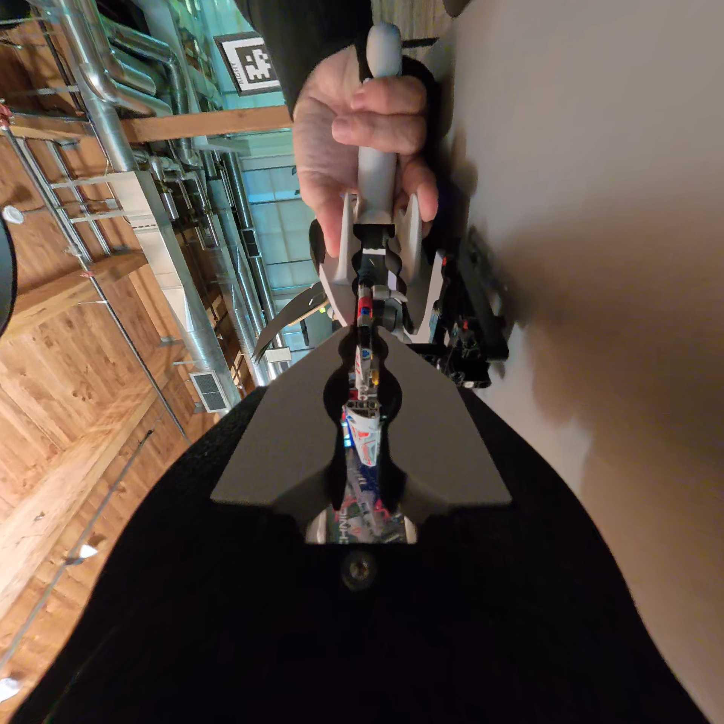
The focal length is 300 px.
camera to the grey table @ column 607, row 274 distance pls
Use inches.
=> 3.6 in
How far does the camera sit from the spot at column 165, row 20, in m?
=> 3.576 m
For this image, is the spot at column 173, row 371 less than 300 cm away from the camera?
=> No
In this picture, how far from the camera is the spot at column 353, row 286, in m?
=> 0.188 m
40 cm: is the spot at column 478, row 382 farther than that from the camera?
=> No
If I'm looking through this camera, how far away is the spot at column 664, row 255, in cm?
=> 7.4 cm
